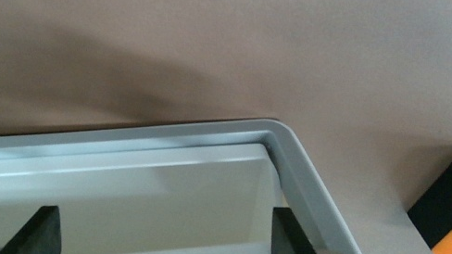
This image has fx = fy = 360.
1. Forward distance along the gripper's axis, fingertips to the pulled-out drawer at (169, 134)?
4.3 centimetres.
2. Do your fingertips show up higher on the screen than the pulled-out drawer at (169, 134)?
No.
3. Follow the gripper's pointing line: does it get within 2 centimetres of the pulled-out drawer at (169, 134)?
No.
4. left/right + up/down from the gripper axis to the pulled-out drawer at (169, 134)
Left by 0.1 centimetres; up by 3.4 centimetres.
